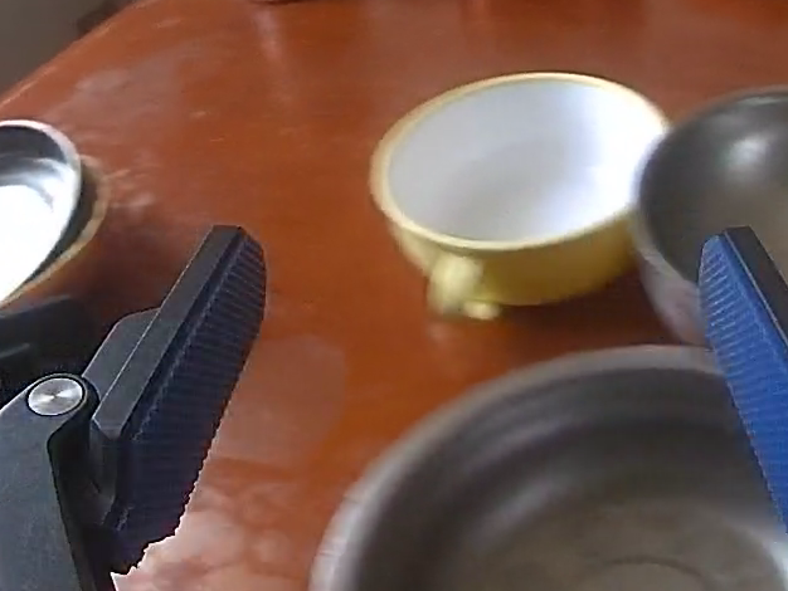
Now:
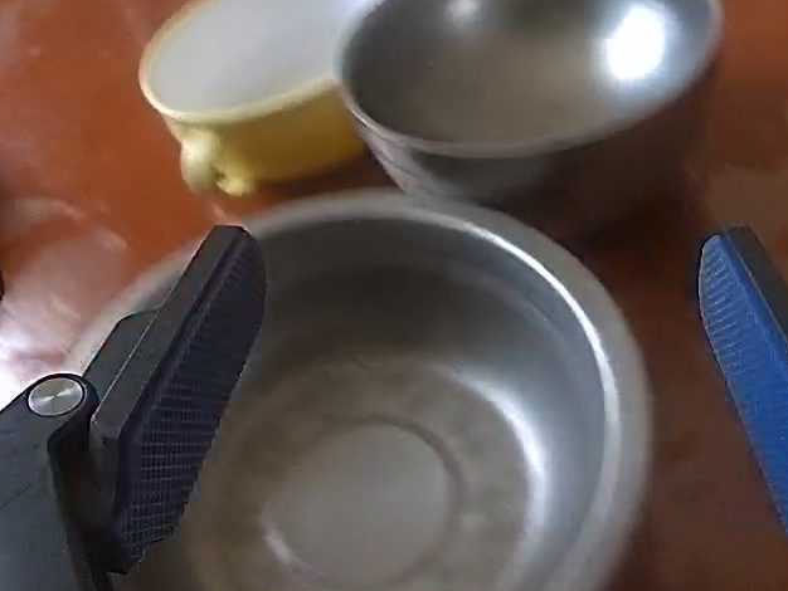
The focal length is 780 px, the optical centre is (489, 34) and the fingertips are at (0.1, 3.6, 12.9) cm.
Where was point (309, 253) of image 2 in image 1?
[584, 399]
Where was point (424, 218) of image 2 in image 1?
[699, 368]
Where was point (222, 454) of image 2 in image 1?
[480, 587]
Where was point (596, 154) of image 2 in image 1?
out of view
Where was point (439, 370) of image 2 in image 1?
[708, 514]
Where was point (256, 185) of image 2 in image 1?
[500, 311]
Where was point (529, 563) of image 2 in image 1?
out of view
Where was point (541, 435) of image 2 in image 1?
out of view
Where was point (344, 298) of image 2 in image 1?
[621, 444]
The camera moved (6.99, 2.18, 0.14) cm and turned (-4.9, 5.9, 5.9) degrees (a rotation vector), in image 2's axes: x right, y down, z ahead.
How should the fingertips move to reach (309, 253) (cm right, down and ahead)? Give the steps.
In image 1: (584, 399)
Lens distortion: too large to triangulate
Estimated depth: about 21.0 cm
Right of the camera: about -5.1 cm
Down from the camera: about 6.2 cm
From the fingertips = (right, down, depth) - fingertips = (-5.1, 6.2, 21.0) - (0.1, 3.6, 12.9) = (-5.2, 2.6, 8.1) cm
Is that point where the fingertips would close? no
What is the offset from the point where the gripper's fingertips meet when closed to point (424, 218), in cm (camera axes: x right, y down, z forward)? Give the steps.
In image 1: (699, 368)
Lens distortion: too large to triangulate
Estimated depth: about 20.3 cm
Right of the camera = (x - centre x) * depth / focal length = (424 - 489) * 20.3 / 780 = -1.7 cm
Down from the camera = (y - centre y) * depth / focal length = (218 - 34) * 20.3 / 780 = 4.8 cm
From the fingertips = (right, down, depth) - fingertips = (-1.7, 4.8, 20.3) - (0.1, 3.6, 12.9) = (-1.8, 1.2, 7.4) cm
Is that point where the fingertips would close? no
